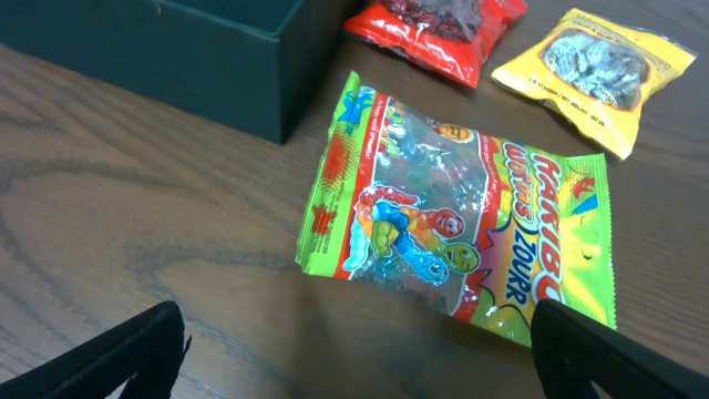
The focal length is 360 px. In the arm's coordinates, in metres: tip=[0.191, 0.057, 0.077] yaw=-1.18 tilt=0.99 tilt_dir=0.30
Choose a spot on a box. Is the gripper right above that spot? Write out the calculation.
Box: at (225, 57)
Where the gripper would land: (324, 370)
Error right in the image ≈ -0.061 m
Error up in the image ≈ 0.135 m
Image right, in the arm's axes = (cos(yaw), sin(yaw)) = (cos(-1.18), sin(-1.18)) = (0.381, -0.925)
Image up, in the arm's axes = (-sin(yaw), cos(yaw)) = (0.925, 0.381)
Move = error right × image right + error up × image up = -0.061 × (0.381, -0.925) + 0.135 × (0.925, 0.381) = (0.102, 0.108) m
New position = tip + move = (0.191, 0.057) + (0.102, 0.108) = (0.293, 0.165) m
Distance to move = √(0.102² + 0.108²) = 0.149 m
Lined up (within 0.02 m)? 0.149 ≥ 0.02, so no
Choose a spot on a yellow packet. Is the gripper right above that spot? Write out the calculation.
Yellow packet: at (599, 65)
Where the gripper would land: (324, 370)
Error right in the image ≈ 0.203 m
Error up in the image ≈ 0.217 m
Image right, in the arm's axes = (cos(yaw), sin(yaw)) = (cos(-1.18), sin(-1.18)) = (0.381, -0.925)
Image up, in the arm's axes = (-sin(yaw), cos(yaw)) = (0.925, 0.381)
Move = error right × image right + error up × image up = 0.203 × (0.381, -0.925) + 0.217 × (0.925, 0.381) = (0.278, -0.105) m
New position = tip + move = (0.191, 0.057) + (0.278, -0.105) = (0.469, -0.048) m
Distance to move = √(0.278² + (-0.105)²) = 0.297 m
Lined up (within 0.02 m)? 0.297 ≥ 0.02, so no
